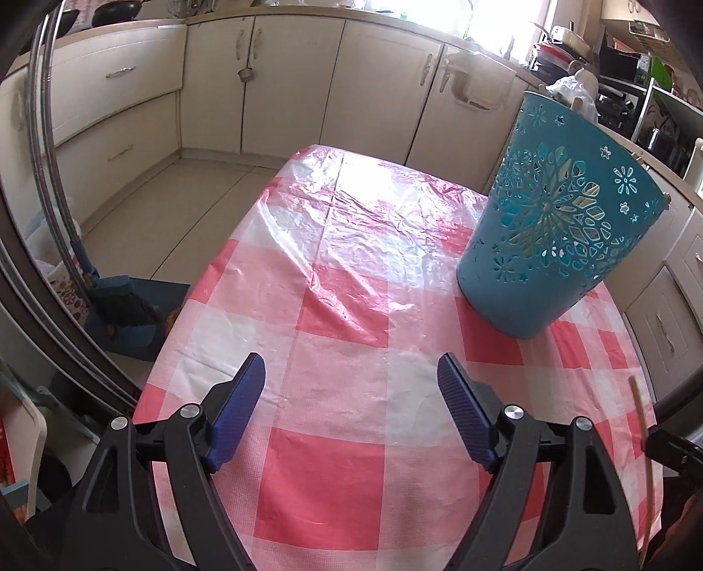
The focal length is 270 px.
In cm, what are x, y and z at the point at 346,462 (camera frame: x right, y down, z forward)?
(-0.1, 8.2, 10.6)

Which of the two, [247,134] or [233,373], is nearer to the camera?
[233,373]

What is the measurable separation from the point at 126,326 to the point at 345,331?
0.517 meters

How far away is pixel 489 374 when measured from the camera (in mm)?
156

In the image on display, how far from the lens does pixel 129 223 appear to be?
75.1 cm

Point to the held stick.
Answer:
[641,422]

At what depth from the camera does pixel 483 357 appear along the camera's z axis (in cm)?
16.5

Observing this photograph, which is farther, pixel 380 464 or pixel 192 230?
pixel 192 230

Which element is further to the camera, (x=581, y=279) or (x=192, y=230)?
(x=192, y=230)

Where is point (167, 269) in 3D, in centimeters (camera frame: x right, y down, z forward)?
(-53.8, -4.5, 67.0)

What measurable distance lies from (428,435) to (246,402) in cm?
9.3

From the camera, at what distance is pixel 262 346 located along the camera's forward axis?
137mm

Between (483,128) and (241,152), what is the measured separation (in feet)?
3.492

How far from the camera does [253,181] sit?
41.79 inches

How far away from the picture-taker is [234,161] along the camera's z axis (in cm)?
112.5

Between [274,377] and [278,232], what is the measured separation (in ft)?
0.374

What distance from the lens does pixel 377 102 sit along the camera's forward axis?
0.863 m

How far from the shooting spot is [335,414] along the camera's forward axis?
0.122 metres
